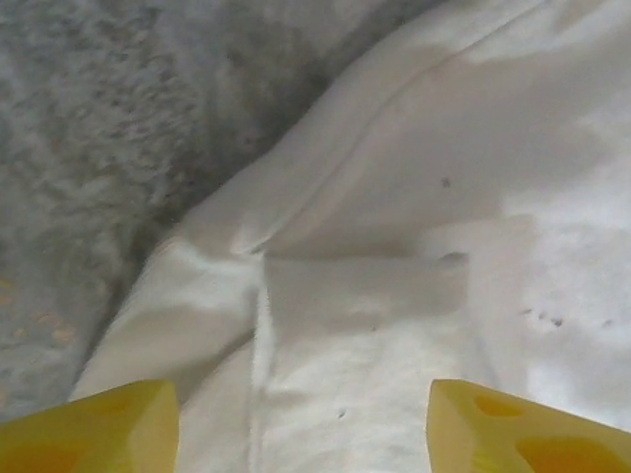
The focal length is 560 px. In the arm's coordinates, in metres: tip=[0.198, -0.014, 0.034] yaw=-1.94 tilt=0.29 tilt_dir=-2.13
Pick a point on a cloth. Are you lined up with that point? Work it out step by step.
Cloth: pixel (500, 208)
Going straight down, the gripper lands at: (271, 327)
Error right in the image: about 0.051 m
Error up in the image: about 0.019 m
Image right, in the arm's axes = (cos(yaw), sin(yaw)) = (cos(-1.94), sin(-1.94)) = (-0.361, -0.933)
Image up, in the arm's axes = (-sin(yaw), cos(yaw)) = (0.933, -0.361)
Move = error right * image right + error up * image up = 0.051 * (-0.361, -0.933) + 0.019 * (0.933, -0.361) = (-0.001, -0.054) m
New position = tip + move = (0.198, -0.014) + (-0.001, -0.054) = (0.197, -0.068) m
Distance to move = sqrt((-0.001)^2 + (-0.054)^2) = 0.054 m
Lined up (within 0.02 m)? 0.054 >= 0.02, so no
